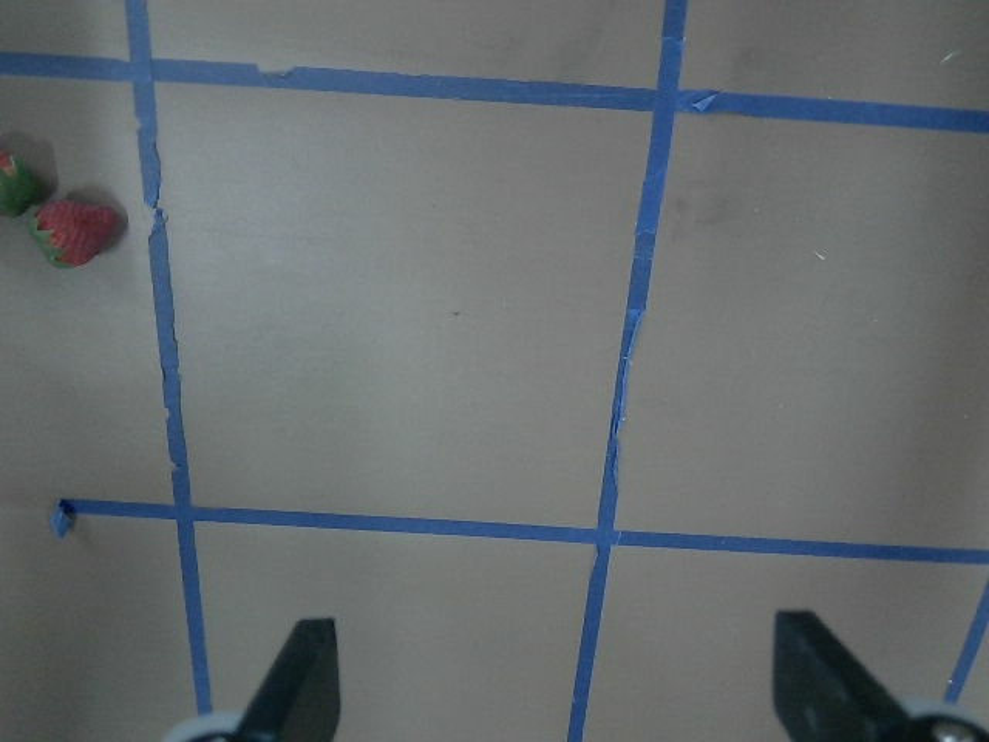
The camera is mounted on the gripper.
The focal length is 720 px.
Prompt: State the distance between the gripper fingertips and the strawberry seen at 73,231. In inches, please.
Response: 11.9 inches.

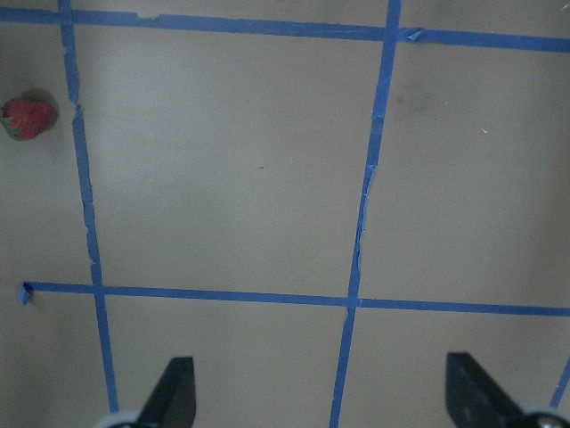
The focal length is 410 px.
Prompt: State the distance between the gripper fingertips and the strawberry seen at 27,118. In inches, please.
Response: 11.5 inches.

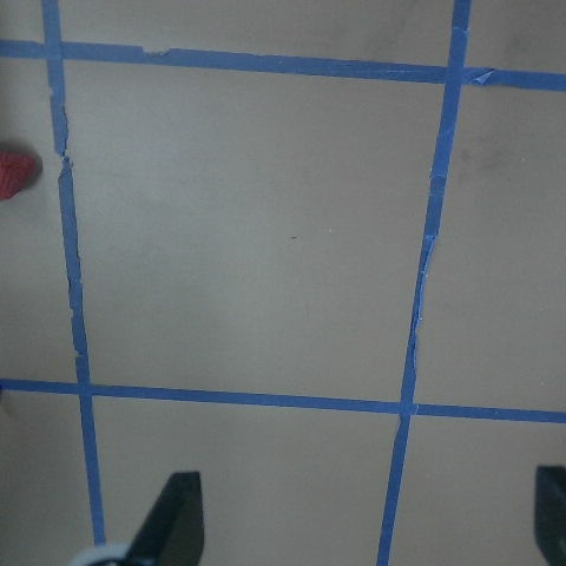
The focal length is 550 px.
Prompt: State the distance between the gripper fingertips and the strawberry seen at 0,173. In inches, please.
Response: 11.9 inches.

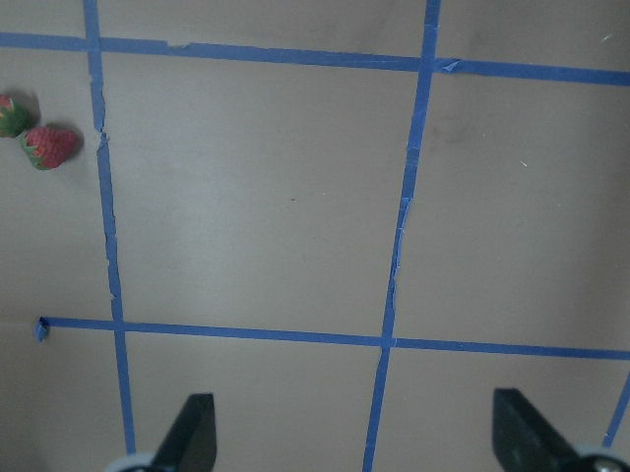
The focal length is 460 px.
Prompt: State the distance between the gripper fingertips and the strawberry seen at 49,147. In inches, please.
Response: 11.9 inches.

